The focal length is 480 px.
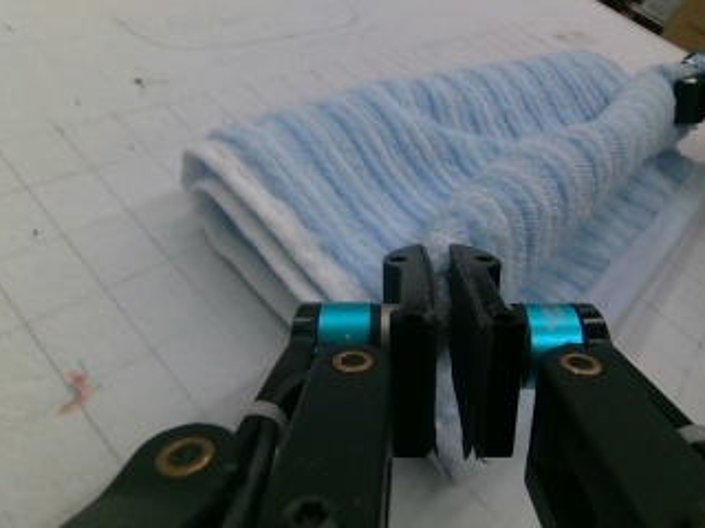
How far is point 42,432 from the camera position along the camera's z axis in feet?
0.36

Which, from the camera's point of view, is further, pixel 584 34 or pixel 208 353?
pixel 584 34

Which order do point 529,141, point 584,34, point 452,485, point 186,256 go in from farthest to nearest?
point 584,34
point 529,141
point 186,256
point 452,485

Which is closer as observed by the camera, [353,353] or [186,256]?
[353,353]

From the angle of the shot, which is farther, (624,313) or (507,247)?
(624,313)

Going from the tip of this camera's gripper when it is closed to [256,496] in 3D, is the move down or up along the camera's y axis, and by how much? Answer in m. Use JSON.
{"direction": "down", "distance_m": 0.019}

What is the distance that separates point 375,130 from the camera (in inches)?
6.76

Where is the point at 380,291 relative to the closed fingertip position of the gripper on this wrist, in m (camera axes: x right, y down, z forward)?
(-0.011, 0.001, 0.020)

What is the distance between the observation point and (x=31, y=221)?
146mm

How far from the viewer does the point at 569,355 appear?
69 mm

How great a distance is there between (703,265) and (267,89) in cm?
22.5

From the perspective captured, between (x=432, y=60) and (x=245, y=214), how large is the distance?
0.708 feet

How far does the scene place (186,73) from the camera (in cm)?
21.5

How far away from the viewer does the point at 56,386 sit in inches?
4.62

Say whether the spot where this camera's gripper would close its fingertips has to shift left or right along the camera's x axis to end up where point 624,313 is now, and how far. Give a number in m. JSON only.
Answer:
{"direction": "right", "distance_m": 0.089}

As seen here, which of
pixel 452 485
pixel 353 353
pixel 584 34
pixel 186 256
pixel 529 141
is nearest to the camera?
pixel 353 353

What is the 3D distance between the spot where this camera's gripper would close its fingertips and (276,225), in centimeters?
4.3

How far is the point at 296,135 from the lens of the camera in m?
0.15

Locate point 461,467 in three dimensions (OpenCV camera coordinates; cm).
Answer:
(2.9, 5.4, 12.5)

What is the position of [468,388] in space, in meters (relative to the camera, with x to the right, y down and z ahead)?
(0.020, 0.022, 0.083)

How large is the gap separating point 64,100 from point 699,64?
29.0cm

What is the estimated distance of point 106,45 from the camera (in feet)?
0.70

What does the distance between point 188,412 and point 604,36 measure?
0.48 metres

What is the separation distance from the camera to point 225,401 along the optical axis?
12.4 centimetres

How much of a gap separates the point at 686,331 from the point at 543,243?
8.7 cm

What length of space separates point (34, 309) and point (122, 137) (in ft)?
0.25

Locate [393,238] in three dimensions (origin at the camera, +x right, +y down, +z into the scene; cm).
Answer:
(1.3, -0.8, 15.2)
